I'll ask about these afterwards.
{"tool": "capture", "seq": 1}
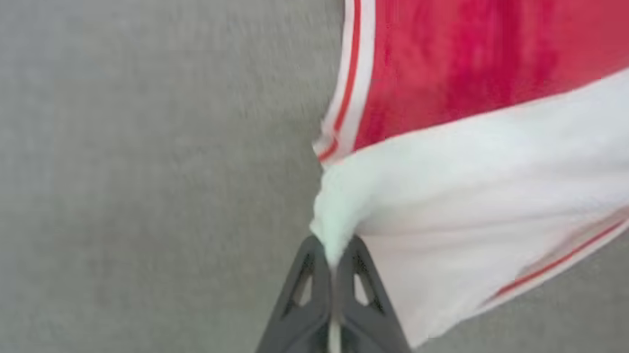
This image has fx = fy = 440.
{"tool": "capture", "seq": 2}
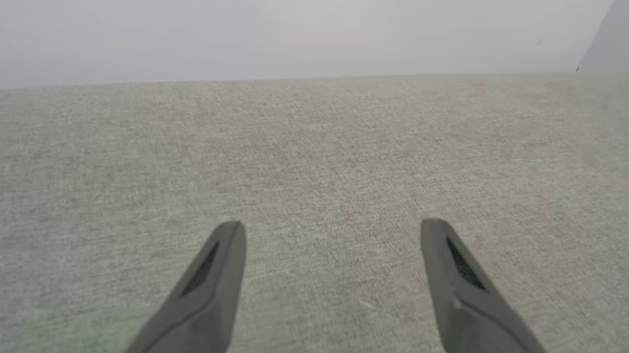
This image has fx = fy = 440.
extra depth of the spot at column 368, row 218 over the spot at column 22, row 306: 1.4 inches.
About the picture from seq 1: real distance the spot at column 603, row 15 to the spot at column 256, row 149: 7.0 inches.
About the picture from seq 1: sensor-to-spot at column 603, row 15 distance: 7.6 inches.
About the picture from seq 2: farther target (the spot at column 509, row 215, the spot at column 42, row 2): The spot at column 42, row 2.
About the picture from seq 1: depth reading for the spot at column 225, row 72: 8.6 inches.
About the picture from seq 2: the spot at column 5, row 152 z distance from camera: 7.2 inches.
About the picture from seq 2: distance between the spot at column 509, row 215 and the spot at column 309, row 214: 3.3 inches.
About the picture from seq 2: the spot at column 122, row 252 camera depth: 5.9 inches.
